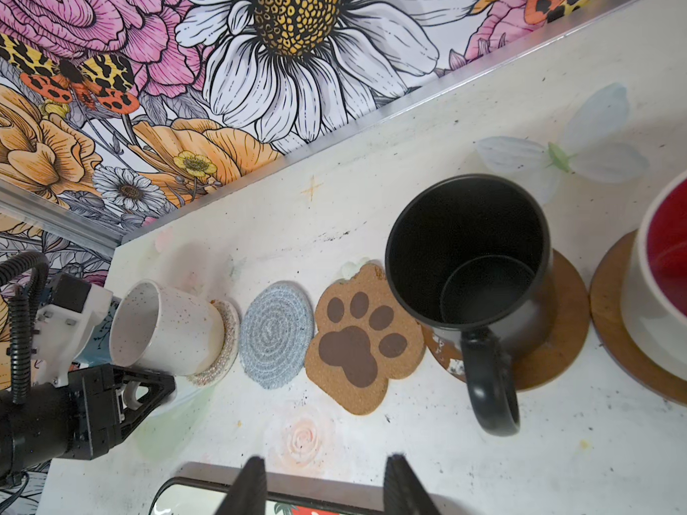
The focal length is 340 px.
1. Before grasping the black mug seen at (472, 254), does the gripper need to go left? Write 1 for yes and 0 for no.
0
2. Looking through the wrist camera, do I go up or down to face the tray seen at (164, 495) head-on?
Down.
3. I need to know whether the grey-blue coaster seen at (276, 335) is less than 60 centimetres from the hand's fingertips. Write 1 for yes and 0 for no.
1
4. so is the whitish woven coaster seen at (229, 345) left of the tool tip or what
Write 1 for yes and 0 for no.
1
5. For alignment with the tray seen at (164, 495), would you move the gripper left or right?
Left.
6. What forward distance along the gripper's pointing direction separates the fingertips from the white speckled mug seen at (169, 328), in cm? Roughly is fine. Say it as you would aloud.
Twenty-three centimetres.
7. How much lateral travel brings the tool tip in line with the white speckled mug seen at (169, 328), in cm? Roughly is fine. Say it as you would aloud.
Fifteen centimetres to the left.
